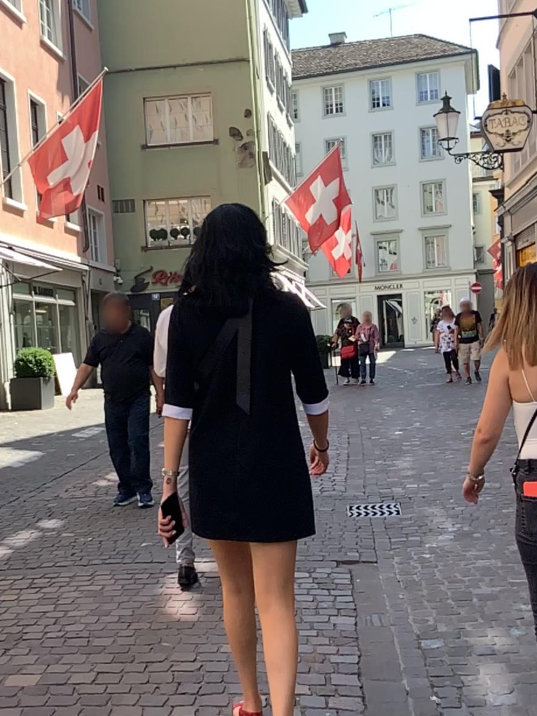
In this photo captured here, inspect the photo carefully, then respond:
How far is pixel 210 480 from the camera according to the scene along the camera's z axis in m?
2.88

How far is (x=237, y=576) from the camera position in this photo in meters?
3.11

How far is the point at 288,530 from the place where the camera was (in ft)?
9.54

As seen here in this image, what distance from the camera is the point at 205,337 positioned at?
2884 mm

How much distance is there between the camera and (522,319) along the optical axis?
3001 mm

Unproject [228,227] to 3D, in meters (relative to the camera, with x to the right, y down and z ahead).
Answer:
(-0.12, -0.38, 2.85)

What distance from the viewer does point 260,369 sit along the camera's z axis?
2894mm

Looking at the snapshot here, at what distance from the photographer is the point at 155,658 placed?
3897mm

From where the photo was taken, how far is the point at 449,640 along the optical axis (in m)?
4.04

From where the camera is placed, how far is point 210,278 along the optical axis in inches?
112
